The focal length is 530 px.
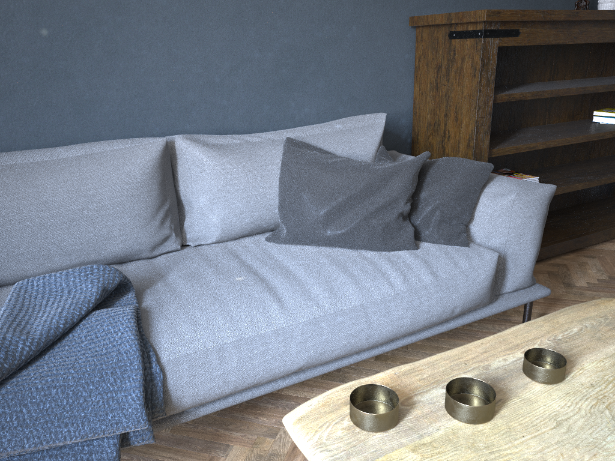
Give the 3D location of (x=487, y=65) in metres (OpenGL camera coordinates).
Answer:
(0.72, 0.69, -2.12)

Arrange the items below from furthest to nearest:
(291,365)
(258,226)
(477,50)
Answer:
1. (477,50)
2. (258,226)
3. (291,365)

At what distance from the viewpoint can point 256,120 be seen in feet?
7.14

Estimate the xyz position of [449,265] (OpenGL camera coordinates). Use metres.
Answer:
(0.45, -0.08, -1.69)

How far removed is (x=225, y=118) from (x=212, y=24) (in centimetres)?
35

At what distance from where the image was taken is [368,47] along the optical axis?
233cm

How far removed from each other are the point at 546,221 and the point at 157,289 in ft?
7.65

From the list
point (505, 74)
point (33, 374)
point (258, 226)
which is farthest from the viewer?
point (505, 74)

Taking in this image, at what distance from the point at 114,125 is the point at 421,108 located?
1.35m

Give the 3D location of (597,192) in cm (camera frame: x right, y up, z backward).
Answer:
(183, 29, -336)

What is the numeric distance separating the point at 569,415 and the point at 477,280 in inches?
36.7

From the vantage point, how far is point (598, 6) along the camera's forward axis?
2.68 metres

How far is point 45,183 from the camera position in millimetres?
1544

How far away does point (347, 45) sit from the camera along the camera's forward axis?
2.27 metres

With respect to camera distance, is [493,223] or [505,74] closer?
[493,223]

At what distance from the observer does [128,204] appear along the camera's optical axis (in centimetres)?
165

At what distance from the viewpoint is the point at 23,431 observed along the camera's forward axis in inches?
42.1

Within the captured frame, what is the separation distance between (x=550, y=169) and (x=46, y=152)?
2.56 meters

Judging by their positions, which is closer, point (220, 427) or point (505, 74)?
point (220, 427)

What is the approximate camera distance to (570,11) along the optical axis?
86.4 inches

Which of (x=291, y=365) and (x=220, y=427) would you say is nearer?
(x=291, y=365)

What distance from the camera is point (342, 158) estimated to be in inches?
73.3

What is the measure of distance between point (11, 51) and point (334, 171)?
1107 mm
